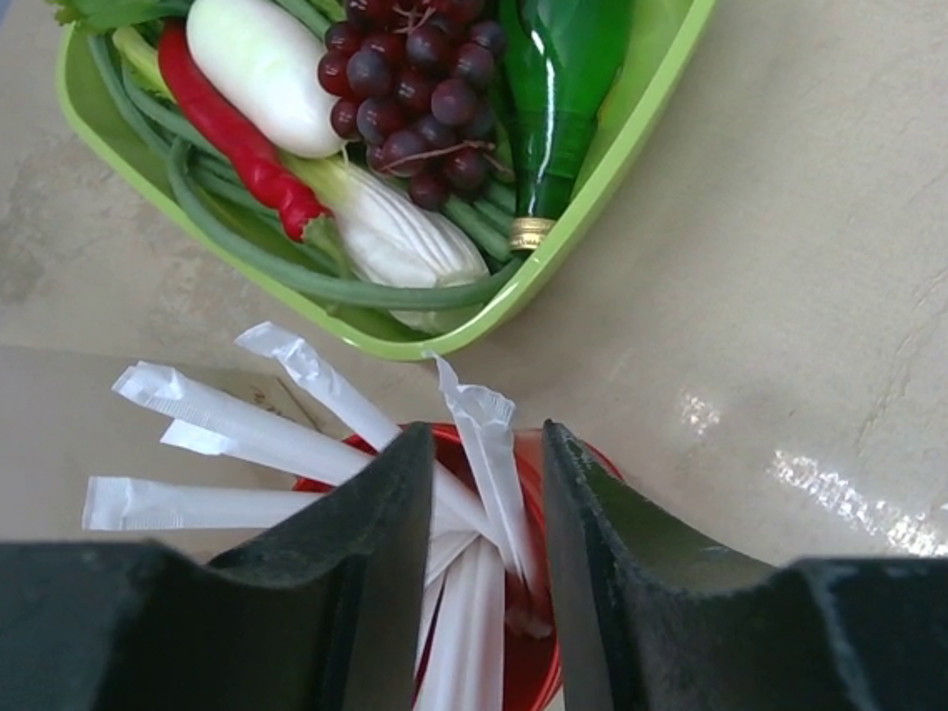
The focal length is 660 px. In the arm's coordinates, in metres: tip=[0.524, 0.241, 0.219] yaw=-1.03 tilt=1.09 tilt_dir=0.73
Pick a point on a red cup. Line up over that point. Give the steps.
Red cup: pixel (532, 696)
Going straight down, the gripper lands at: (620, 459)
Gap right in the picture ≈ -0.008 m
Gap up in the picture ≈ -0.075 m
Picture right, in the arm's axes = (cos(yaw), sin(yaw)) = (cos(-1.03), sin(-1.03)) = (0.515, -0.857)
Picture up, in the arm's axes = (-sin(yaw), cos(yaw)) = (0.857, 0.515)
Move = gap right · picture right + gap up · picture up = -0.008 · (0.515, -0.857) + (-0.075) · (0.857, 0.515) = (-0.068, -0.032) m
Target = tip + move = (0.524, 0.241) + (-0.068, -0.032) = (0.456, 0.209) m
Length of the move = √((-0.068)² + (-0.032)²) = 0.075 m
Lined up to begin with (within 0.02 m)? 0.075 ≥ 0.02, so no
